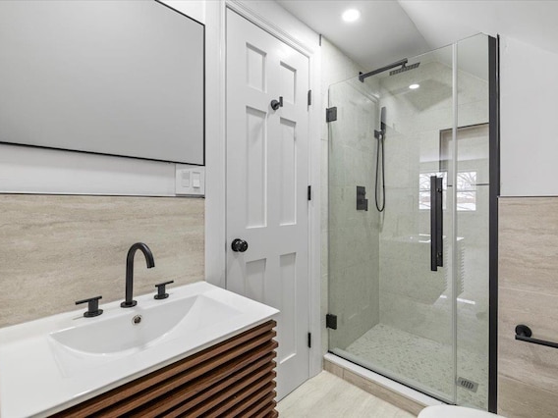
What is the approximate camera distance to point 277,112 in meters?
1.74

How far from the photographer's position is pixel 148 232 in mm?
1209

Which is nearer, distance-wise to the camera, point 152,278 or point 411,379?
point 152,278

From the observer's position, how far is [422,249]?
1827 mm

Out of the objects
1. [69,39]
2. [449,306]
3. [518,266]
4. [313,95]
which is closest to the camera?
[69,39]

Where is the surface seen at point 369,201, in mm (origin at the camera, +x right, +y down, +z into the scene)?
(685, -56, 2085)

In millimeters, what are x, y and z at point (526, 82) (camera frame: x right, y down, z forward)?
(1145, -585, 1256)

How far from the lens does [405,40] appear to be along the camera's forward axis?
2083 mm

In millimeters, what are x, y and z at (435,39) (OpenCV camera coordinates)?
(1137, -1227, 1991)

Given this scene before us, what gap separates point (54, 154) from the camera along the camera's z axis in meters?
1.00

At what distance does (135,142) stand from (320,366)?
6.23 ft

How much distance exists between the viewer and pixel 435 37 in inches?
77.0

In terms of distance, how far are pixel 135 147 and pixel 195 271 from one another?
0.61 m

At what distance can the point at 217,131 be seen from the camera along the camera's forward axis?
4.71 ft

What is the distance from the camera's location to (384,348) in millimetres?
2012

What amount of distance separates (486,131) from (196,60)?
150cm

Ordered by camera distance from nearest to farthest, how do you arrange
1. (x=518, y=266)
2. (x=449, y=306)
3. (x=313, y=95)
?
(x=518, y=266) → (x=449, y=306) → (x=313, y=95)

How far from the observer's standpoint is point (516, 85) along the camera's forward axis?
129cm

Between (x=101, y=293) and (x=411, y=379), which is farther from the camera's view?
(x=411, y=379)

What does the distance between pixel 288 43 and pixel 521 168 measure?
1.48 metres

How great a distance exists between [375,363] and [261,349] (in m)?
1.36

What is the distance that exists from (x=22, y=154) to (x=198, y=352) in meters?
0.84

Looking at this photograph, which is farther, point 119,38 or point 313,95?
point 313,95
